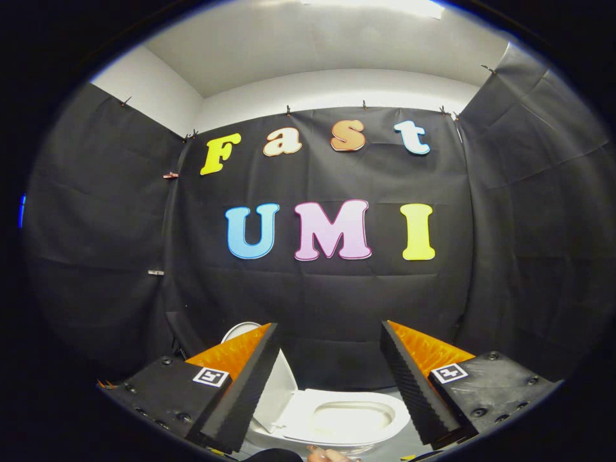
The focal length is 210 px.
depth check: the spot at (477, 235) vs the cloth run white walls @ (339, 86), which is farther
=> The cloth run white walls @ (339, 86), it's more distant.
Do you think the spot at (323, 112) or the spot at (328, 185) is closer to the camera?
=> Closer: the spot at (328, 185)
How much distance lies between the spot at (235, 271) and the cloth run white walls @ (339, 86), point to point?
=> roughly 182 centimetres
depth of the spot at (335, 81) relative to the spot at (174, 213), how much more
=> Around 23 centimetres, I think.
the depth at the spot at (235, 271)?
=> Looks like 104 centimetres.
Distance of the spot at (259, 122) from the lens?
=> It's roughly 133 centimetres from the lens.
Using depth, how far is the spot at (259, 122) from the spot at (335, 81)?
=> Around 87 centimetres.
